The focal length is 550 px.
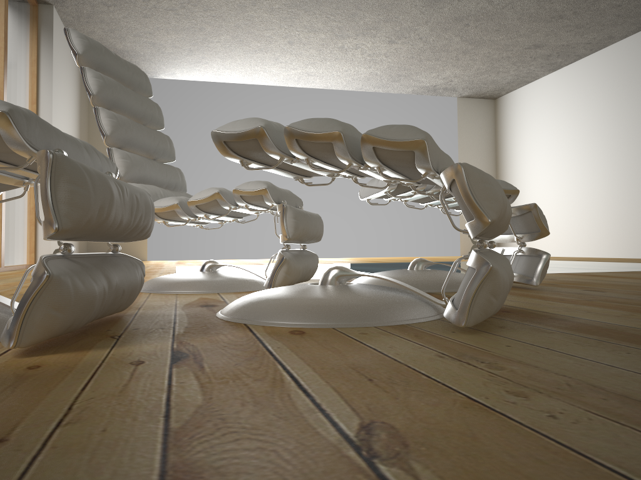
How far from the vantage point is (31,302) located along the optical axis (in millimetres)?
793

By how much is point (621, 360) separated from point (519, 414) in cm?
31

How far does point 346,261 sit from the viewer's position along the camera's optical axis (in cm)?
599

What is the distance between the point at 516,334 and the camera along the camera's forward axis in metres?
0.96

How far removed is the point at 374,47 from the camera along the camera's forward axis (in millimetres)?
6368

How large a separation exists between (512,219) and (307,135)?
1206mm

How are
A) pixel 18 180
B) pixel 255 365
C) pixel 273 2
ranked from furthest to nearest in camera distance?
pixel 273 2 → pixel 18 180 → pixel 255 365

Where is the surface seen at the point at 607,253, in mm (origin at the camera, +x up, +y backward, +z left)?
(-349, -6432, -3327)

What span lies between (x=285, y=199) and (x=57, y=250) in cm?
122

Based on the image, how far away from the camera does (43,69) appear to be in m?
5.14

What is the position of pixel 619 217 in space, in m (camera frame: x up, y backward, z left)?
(0.07, -6.26, -3.37)

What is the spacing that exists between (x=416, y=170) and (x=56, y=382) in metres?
0.75

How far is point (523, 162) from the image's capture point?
8008mm

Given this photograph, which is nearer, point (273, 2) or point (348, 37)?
point (273, 2)

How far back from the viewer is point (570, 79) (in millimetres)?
7038

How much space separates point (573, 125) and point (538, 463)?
739 centimetres

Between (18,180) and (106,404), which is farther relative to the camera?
(18,180)

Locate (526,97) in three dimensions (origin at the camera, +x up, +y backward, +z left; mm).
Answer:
(1796, -7923, -2945)

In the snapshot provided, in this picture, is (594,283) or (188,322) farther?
(594,283)

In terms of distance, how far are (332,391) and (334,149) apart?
58cm

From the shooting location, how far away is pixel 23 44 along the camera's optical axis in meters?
4.74

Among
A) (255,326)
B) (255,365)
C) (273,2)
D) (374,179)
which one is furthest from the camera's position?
(273,2)

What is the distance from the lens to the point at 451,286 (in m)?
1.88
